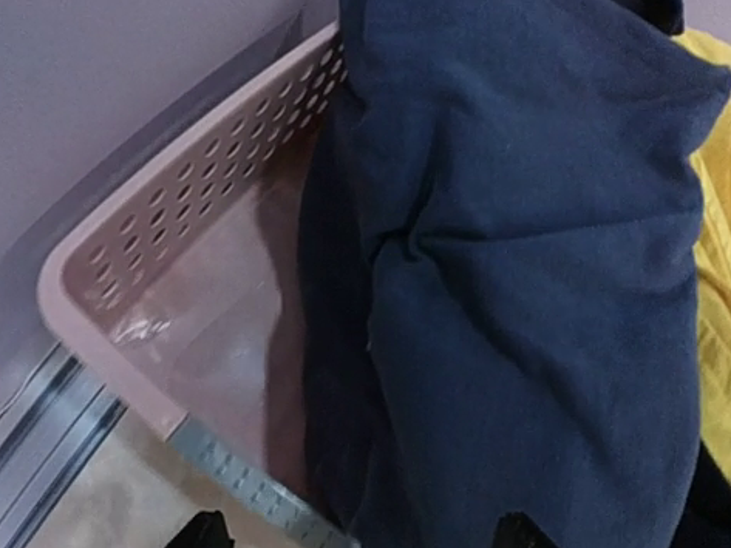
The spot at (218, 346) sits 23.1 cm from the camera.
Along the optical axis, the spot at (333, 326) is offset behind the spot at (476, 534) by 8.4 cm.
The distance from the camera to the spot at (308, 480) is 22.1 cm.
